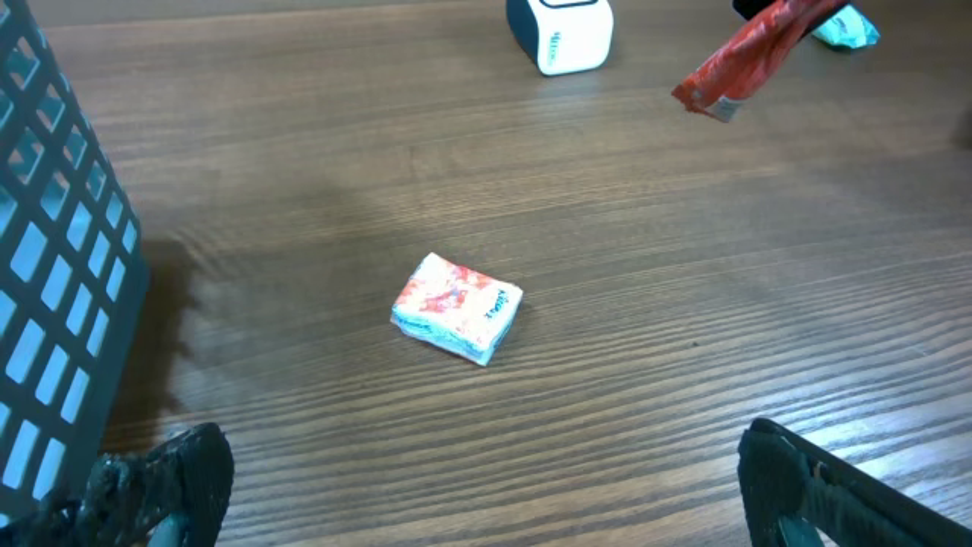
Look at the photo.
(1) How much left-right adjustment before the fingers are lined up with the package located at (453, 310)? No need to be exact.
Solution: left 0.02 m
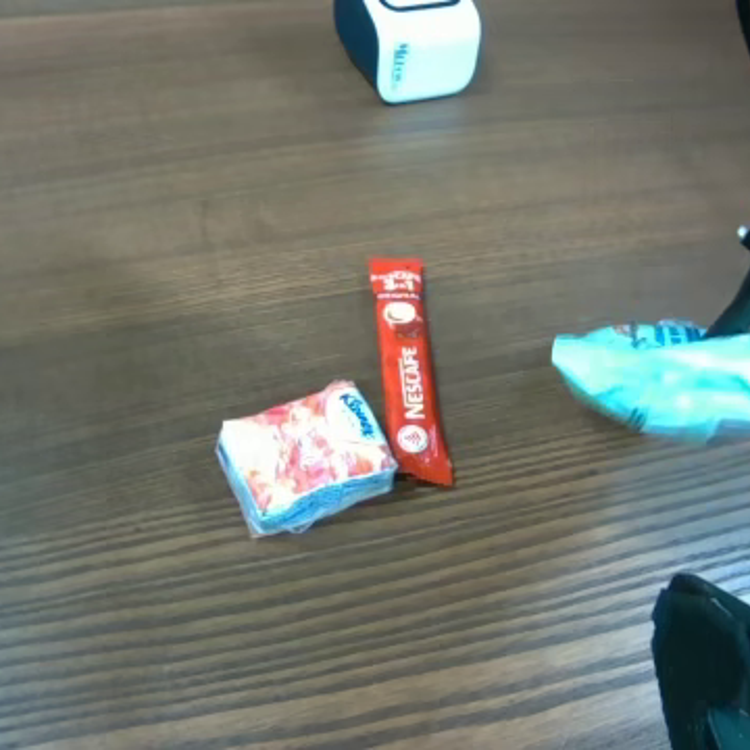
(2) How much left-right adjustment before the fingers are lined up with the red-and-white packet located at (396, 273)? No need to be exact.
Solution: right 0.05 m
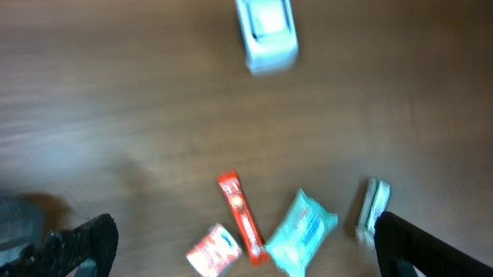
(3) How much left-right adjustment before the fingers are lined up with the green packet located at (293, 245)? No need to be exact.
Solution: right 0.07 m
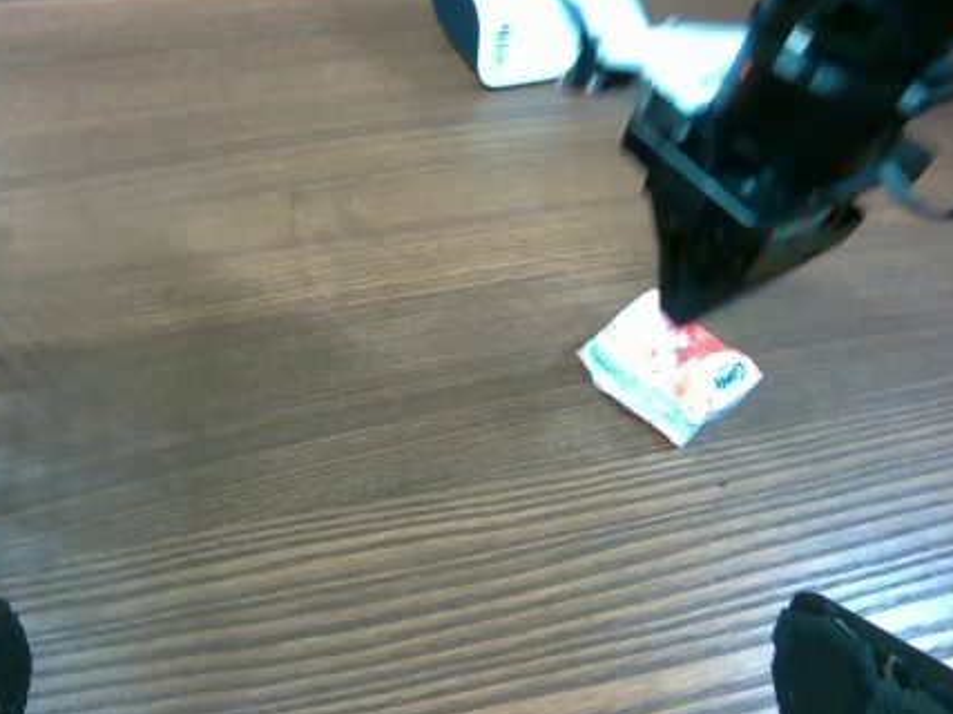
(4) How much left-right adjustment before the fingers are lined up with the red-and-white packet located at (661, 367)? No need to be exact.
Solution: right 0.12 m
